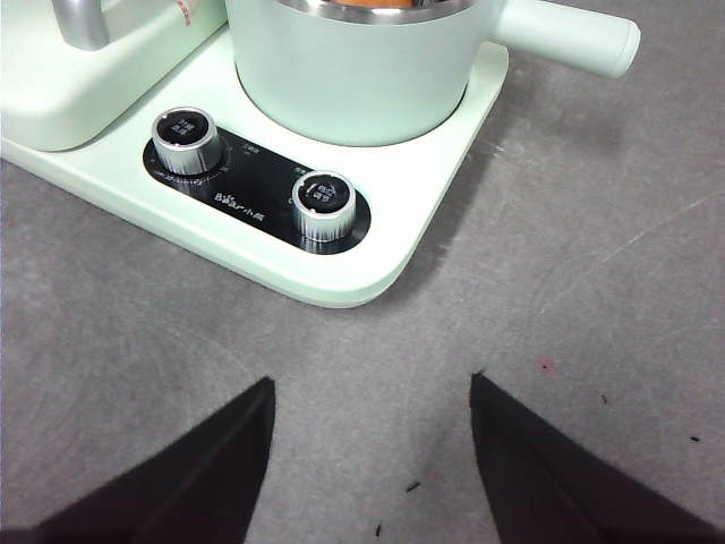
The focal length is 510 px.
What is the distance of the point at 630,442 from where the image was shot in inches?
11.26

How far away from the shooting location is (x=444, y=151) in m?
0.313

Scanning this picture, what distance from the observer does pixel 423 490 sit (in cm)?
26.4

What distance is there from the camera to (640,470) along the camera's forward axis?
0.278 metres

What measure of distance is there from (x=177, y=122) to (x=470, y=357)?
21.1 centimetres

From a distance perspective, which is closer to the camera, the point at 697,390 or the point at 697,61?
the point at 697,390

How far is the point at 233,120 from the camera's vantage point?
311 mm

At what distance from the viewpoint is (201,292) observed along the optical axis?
309 millimetres

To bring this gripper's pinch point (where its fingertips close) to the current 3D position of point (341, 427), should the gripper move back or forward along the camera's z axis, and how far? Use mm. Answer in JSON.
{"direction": "forward", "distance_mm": 153}

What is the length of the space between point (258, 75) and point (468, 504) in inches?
10.23

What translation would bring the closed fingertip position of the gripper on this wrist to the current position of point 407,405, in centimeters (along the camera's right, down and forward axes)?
(1.9, 4.6, 16.2)

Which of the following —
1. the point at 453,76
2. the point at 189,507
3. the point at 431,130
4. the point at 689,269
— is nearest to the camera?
the point at 189,507

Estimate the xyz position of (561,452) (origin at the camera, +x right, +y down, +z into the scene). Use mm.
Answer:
(31, 30, 85)

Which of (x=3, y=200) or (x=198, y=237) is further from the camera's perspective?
(x=3, y=200)

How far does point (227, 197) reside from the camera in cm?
28.0

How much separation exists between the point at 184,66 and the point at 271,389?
0.279 metres

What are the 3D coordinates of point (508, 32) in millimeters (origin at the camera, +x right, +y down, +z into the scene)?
(77, -135, 291)

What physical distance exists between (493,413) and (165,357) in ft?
0.765

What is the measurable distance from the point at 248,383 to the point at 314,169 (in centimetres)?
12.7

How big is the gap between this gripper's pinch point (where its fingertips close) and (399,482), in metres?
0.163

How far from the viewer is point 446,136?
0.320 m

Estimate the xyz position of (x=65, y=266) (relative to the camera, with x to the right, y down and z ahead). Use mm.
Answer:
(-185, -2, 310)

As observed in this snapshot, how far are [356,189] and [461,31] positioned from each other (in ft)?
0.325

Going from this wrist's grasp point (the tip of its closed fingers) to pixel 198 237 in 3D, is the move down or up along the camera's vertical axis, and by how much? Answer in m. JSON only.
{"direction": "up", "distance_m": 0.047}

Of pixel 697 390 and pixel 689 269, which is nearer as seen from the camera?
pixel 697 390

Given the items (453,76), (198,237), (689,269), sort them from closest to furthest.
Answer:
(198,237) < (453,76) < (689,269)

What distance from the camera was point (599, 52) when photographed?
28.3 cm
